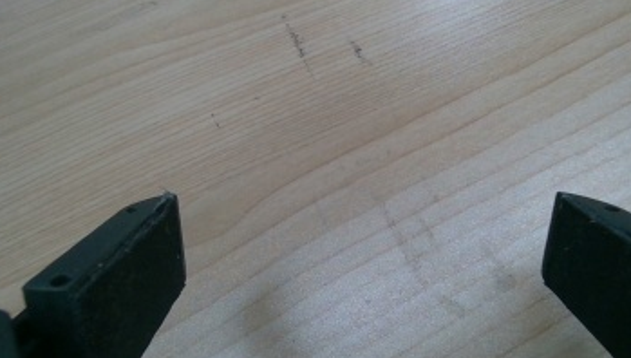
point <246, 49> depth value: 18 centimetres
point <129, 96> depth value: 18 centimetres
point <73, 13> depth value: 22 centimetres
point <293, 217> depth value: 14 centimetres
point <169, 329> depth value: 13 centimetres
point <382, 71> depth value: 16 centimetres
